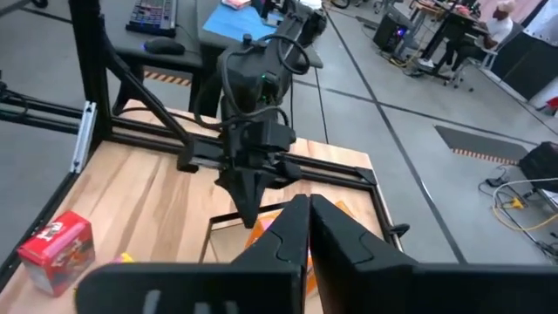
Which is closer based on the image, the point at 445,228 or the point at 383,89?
the point at 445,228

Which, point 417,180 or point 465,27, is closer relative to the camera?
point 417,180

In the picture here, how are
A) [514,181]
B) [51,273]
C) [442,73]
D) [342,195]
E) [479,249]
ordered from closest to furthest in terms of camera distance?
1. [51,273]
2. [342,195]
3. [479,249]
4. [514,181]
5. [442,73]

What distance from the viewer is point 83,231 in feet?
1.317

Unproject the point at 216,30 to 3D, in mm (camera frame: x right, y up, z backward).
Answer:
(-252, 494, -1085)

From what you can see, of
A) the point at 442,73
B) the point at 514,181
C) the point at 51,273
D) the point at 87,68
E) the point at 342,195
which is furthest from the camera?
the point at 442,73

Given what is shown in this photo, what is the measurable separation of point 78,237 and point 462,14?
5491mm

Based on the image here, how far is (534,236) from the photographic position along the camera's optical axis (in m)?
2.365

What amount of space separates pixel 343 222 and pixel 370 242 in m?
0.012

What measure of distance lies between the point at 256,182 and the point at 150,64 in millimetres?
720

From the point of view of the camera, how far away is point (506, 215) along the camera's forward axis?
97.52 inches

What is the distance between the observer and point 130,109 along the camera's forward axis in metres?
0.740

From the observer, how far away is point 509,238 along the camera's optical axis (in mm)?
2263

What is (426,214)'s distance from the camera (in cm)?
218.0

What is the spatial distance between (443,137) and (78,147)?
3452 millimetres

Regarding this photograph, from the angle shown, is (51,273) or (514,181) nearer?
(51,273)

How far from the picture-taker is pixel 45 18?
2461 mm

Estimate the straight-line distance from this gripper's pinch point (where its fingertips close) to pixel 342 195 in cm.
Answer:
70.2

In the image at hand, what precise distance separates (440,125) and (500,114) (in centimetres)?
186.8

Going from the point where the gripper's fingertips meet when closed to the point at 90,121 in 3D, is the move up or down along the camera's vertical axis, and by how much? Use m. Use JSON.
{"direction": "up", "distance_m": 0.097}

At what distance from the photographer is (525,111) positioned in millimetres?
4849

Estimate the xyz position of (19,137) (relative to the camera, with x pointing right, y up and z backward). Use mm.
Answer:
(-1370, 111, -1456)

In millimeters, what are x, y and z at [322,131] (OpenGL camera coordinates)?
(372, 253, -2609)

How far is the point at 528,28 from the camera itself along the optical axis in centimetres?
470.6

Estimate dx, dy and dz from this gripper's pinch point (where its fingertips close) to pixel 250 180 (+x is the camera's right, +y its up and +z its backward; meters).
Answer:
(-0.052, -0.011, -0.265)

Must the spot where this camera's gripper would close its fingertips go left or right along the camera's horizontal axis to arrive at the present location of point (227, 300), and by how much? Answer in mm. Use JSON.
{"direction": "left", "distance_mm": 17}

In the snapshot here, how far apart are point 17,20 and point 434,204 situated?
375.9cm
